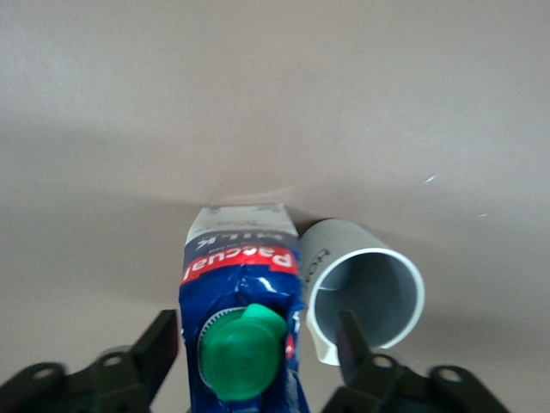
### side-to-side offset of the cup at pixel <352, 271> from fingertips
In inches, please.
3.2 inches to the right, more or less.

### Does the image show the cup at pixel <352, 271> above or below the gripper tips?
The cup at pixel <352, 271> appears above the gripper tips in the image.

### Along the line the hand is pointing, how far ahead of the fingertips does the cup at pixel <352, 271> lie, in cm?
Looks like 15.4 centimeters.

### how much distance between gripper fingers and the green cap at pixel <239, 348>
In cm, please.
Around 2.8 centimeters to the green cap at pixel <239, 348>.

